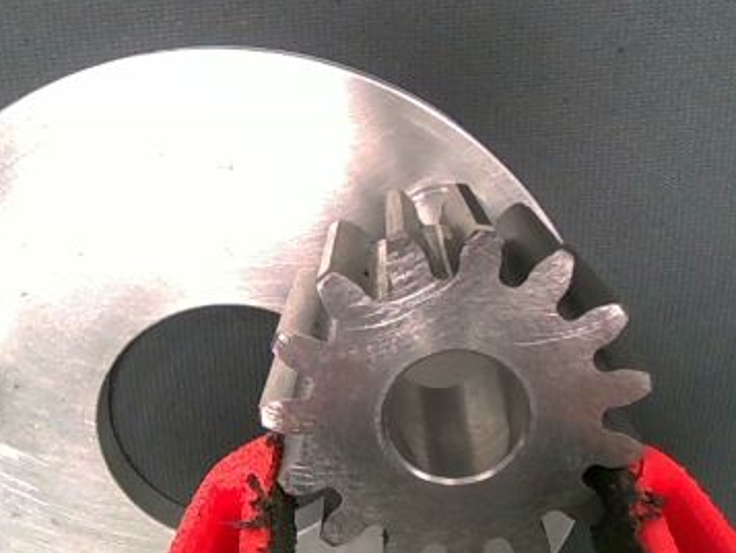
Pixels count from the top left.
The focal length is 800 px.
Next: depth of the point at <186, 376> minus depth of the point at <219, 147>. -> about 2.1 cm
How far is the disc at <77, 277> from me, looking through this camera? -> about 13.6 cm
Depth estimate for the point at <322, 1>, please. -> about 13.0 cm
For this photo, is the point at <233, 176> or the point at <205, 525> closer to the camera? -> the point at <205, 525>
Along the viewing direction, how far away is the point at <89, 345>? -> about 14.1 cm
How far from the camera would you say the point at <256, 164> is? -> about 13.1 cm
